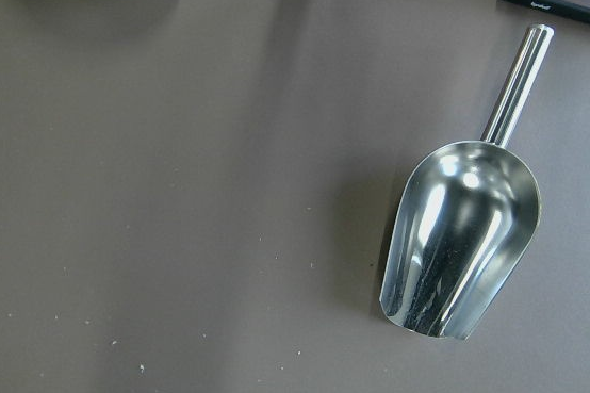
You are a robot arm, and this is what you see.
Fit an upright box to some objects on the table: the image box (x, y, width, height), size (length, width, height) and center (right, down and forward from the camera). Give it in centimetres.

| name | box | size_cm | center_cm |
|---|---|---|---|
| metal scoop | [380, 24, 174, 315] | [22.9, 9.2, 5.5] | [13.3, -1.0, 35.9] |

